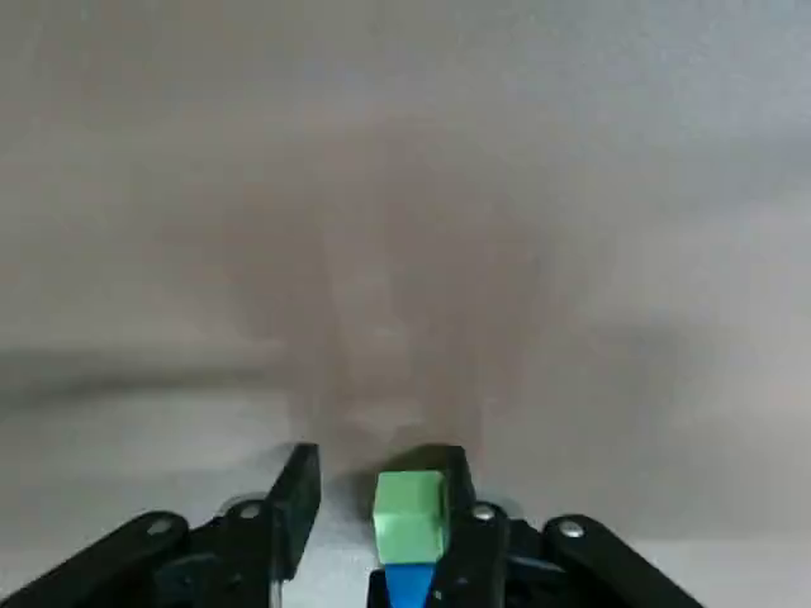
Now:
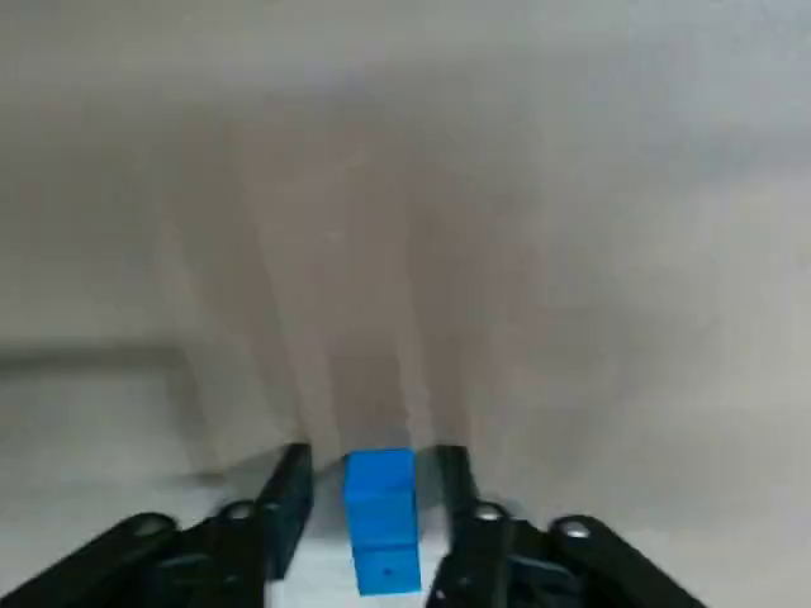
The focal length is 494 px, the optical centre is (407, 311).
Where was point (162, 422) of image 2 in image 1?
[220, 489]
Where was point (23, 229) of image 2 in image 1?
[108, 325]
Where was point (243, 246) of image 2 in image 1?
[296, 340]
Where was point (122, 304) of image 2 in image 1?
[188, 388]
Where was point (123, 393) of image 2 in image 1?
[187, 463]
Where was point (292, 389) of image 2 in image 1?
[336, 464]
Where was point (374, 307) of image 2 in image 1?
[412, 394]
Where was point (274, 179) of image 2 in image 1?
[324, 284]
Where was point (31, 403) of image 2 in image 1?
[108, 469]
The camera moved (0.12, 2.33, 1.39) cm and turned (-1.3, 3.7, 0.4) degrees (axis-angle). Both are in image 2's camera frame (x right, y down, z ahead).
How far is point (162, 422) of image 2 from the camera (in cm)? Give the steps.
In image 1: (220, 489)
Lens distortion: small
Without the rotation = (220, 489) rotated by (1.3, -3.7, -0.4) degrees = (185, 482)
Parallax in y = 482 - 422 = 60 px
Pixels from centre = 482 - 311 = 171 px
Depth = (focal length * move down - pixels from centre * move ahead) / parallax = (494 * 2.33 - 171 * 1.39) / 60 = (1151.02 - 237.69) / 60 = 913.33 / 60 = 15.2 cm
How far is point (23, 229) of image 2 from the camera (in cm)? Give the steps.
In image 1: (108, 325)
Lens distortion: small
Without the rotation = (108, 325) rotated by (1.3, -3.7, -0.4) degrees = (63, 316)
Parallax in y = 316 - 229 = 87 px
Pixels from centre = 316 - 311 = 5 px
Depth = (focal length * move down - pixels from centre * move ahead) / parallax = (494 * 2.33 - 5 * 1.39) / 87 = (1151.02 - 6.95) / 87 = 1144.07 / 87 = 13.2 cm
